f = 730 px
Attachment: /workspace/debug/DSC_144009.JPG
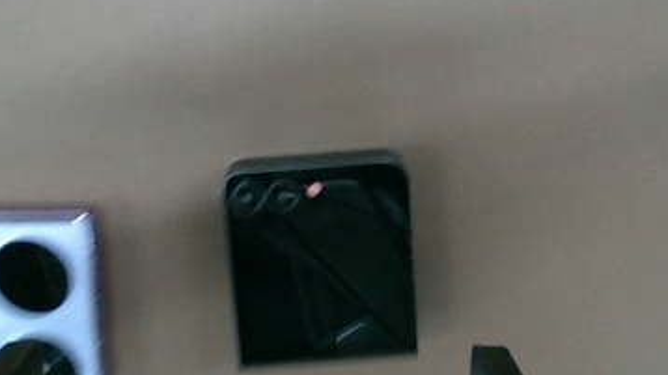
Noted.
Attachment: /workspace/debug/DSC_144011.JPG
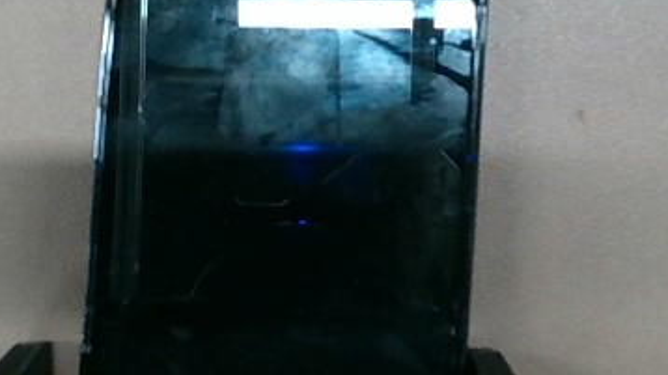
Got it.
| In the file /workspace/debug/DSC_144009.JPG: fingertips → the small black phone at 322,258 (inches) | 4.2 |
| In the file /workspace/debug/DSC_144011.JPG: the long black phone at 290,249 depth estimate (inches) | 5.1 |
